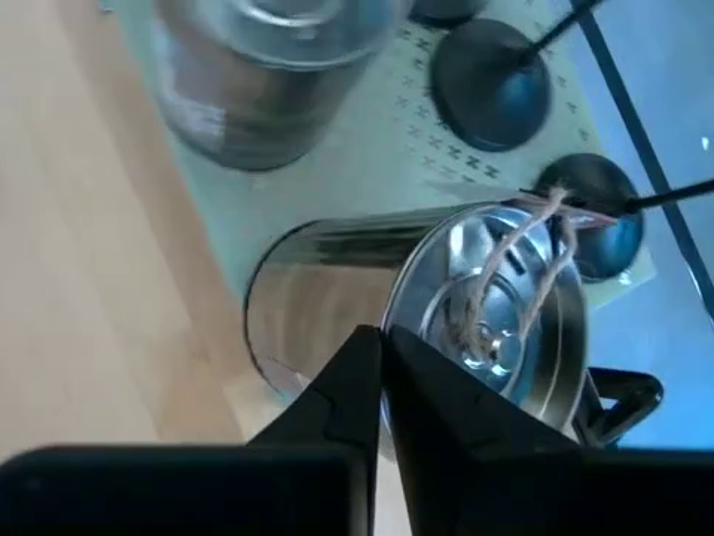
Operator: Measure the straight-line distance from the spot at (54, 392) to the spot at (409, 46). Report lengths in cm.
Robot: Looks like 29 cm.
Operator: Between the spot at (445, 343) and the spot at (534, 368), how far is it? Report lengths in cm.
Robot: Roughly 4 cm in a straight line.
Operator: Where along the depth axis is the spot at (8, 288), counting from the camera? Report lengths in cm.
Robot: Around 29 cm.
Operator: Guess how far the spot at (54, 392) is from the lens. Report lengths in cm.
Robot: Maybe 29 cm.
